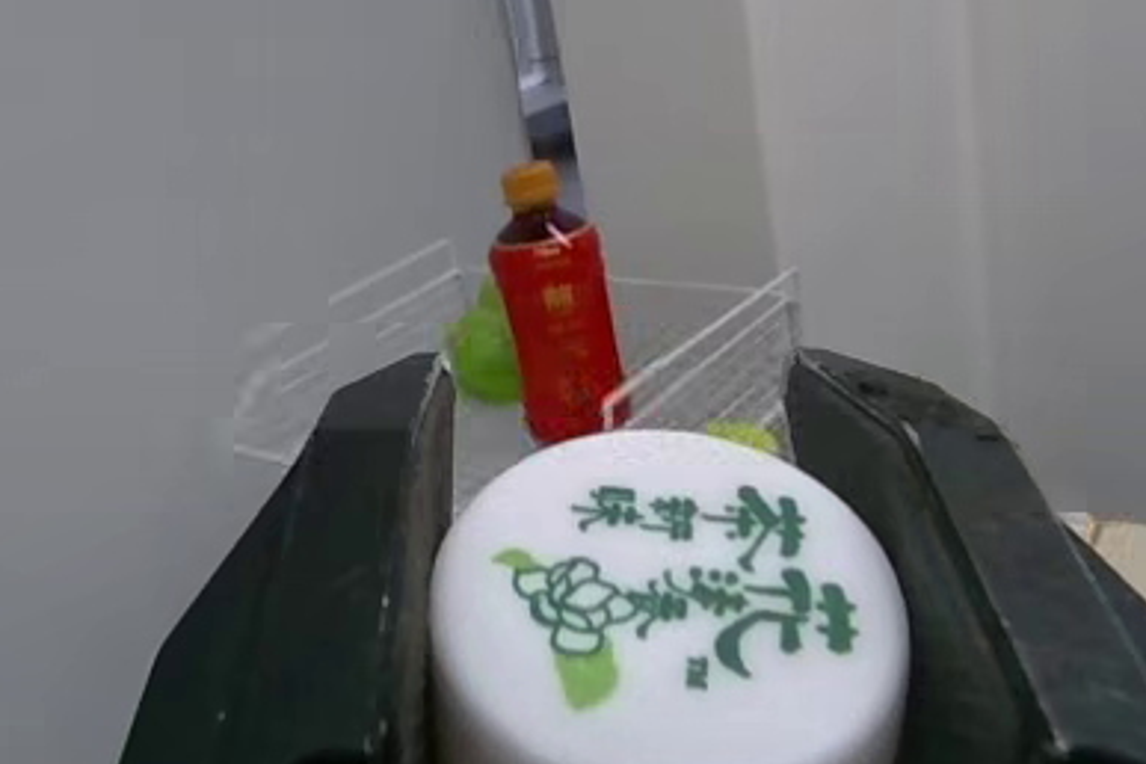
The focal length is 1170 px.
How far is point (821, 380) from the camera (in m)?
0.090
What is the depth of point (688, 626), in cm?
7.0
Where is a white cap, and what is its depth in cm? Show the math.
Position in the image: (673, 623)
Edges: (436, 703), (901, 703)
Apparent span = 901 - 436 = 465 px
Actual span ≈ 2.8 cm
Depth = focal length * actual span / apparent span = 1170 * 2.8 / 465 = 7.0 cm
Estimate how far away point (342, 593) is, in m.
0.065
